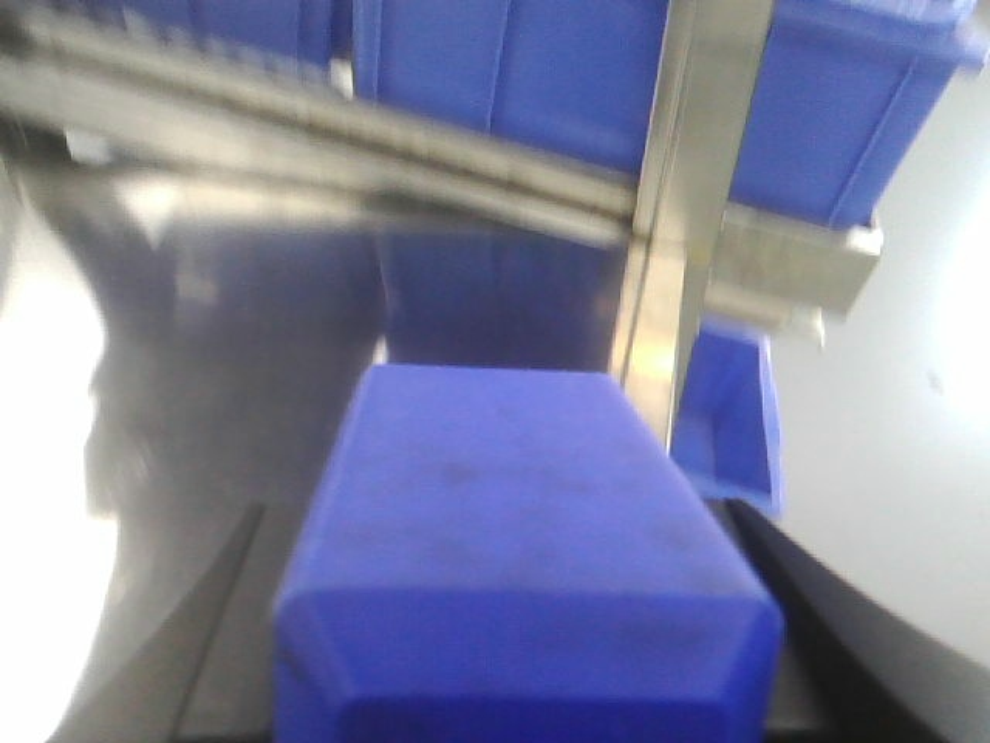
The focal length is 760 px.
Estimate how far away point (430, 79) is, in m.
0.622
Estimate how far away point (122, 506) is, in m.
0.367
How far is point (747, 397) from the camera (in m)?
1.097
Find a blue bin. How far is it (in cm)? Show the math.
Pixel: (511, 571)
Endpoints: (294, 554), (738, 554)
Span in the image = 738 - 294 = 444 px
Actual span ≈ 4.3 cm
Distance = focal length · actual span / span in the image = 760 · 4.3 / 444 = 7.4 cm
